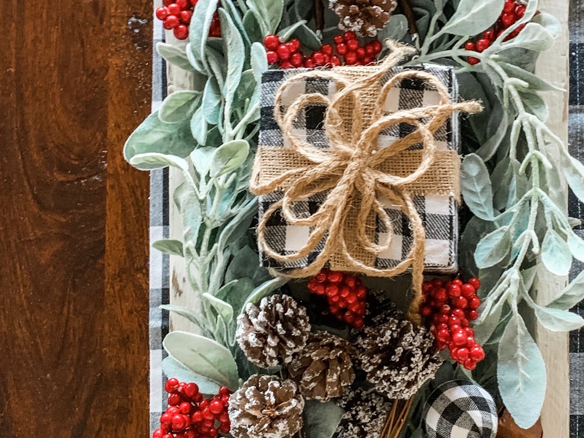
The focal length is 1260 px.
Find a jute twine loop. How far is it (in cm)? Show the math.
Pixel: (358, 170)
Edges: (307, 276), (411, 48)
Apparent size = √((411 - 307)² + (276 - 48)²) = 251 px
True size ≈ 16.0 cm
Distance = focal length · true size / apparent size = 1260 · 16.0 / 251 = 80.3 cm
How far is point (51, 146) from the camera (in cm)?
105.0
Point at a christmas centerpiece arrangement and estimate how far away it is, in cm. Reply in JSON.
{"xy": [360, 176], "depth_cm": 79.6}
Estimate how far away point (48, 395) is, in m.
1.05
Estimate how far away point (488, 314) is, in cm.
85.3
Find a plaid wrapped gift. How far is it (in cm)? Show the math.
Pixel: (316, 134)
Edges: (262, 77), (456, 257)
Apparent size = √((456 - 262)² + (257 - 77)²) = 265 px
True size ≈ 17.3 cm
Distance = focal length · true size / apparent size = 1260 · 17.3 / 265 = 82.3 cm
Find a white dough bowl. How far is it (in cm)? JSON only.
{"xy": [554, 346], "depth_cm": 92.6}
